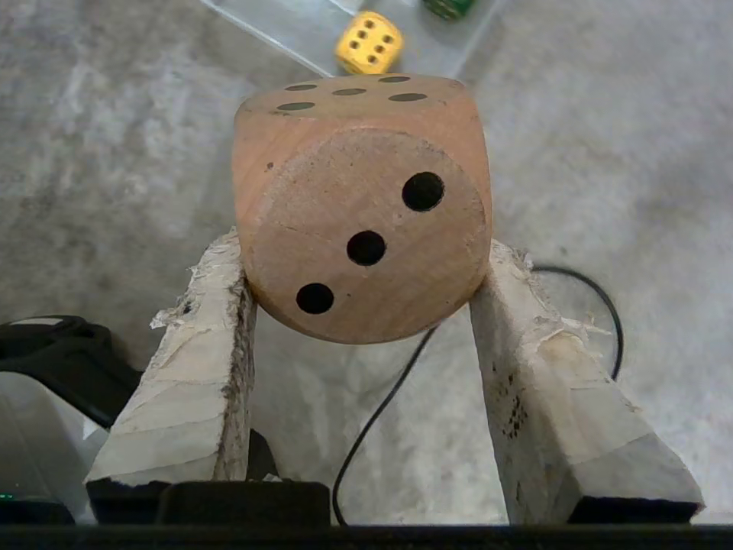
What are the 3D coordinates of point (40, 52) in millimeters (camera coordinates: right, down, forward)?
(-352, -241, 498)

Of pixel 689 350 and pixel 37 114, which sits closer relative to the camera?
pixel 37 114

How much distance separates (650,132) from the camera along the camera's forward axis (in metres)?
0.538

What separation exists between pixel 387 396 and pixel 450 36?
1.298 ft

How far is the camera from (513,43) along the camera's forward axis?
51.6cm

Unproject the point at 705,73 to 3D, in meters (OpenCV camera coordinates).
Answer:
(0.342, -0.204, 0.530)

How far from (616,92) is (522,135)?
10.2 centimetres

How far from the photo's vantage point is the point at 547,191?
0.545 m

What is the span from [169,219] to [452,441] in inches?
16.45

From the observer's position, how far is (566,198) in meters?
0.547

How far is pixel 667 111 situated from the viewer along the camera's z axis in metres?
0.535

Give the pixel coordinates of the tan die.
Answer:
(363,206)

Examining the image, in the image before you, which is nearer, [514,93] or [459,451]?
[514,93]

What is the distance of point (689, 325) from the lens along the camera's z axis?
1.901 ft

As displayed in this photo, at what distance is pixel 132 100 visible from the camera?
20.08 inches

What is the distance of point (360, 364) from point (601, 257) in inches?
11.43

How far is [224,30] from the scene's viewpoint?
19.73 inches
